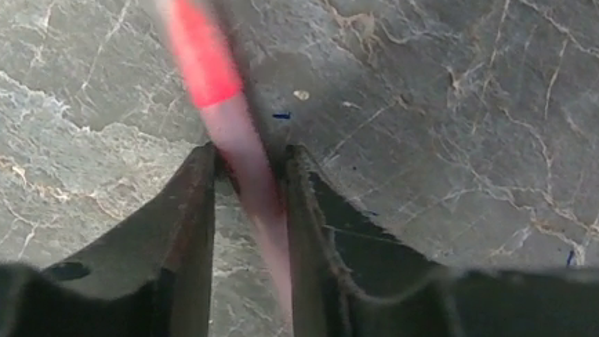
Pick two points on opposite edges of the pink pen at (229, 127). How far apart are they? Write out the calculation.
Real size: about 1.1 cm
Opposite edges: (210, 135), (251, 119)
Apparent size = sqrt((251 - 210)^2 + (135 - 119)^2) = 44 px
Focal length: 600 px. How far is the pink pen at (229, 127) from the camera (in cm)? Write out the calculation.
Depth = focal length * real size / apparent size = 600 * 1.1 / 44 = 15.0 cm
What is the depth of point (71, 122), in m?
0.153
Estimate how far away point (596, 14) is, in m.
0.140
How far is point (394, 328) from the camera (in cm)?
4.4
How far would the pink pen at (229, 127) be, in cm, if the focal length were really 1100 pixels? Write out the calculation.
Depth = focal length * real size / apparent size = 1100 * 1.1 / 44 = 27.5 cm
